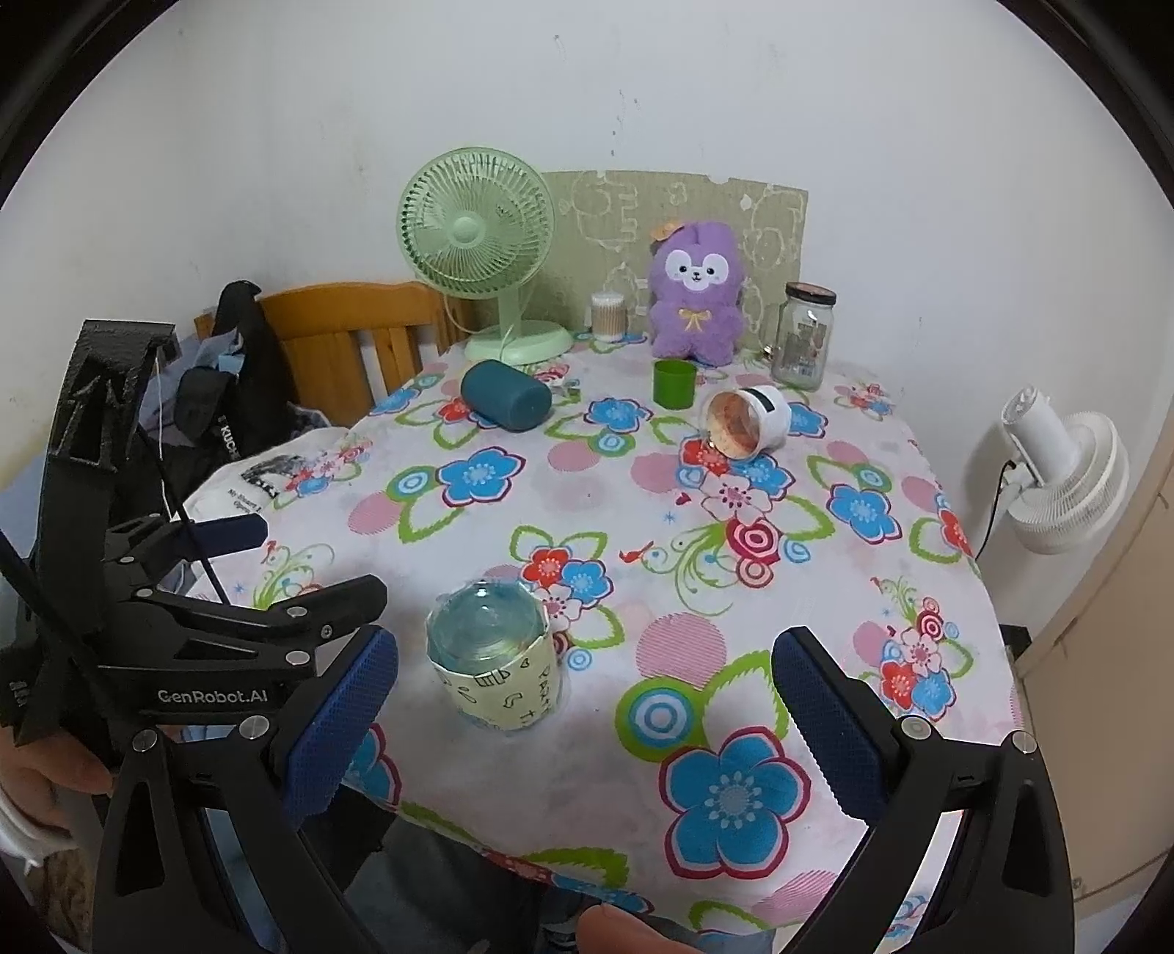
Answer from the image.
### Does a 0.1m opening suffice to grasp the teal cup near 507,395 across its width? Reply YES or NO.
YES

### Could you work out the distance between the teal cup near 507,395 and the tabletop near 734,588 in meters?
0.300m

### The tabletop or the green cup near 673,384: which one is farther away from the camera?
the green cup

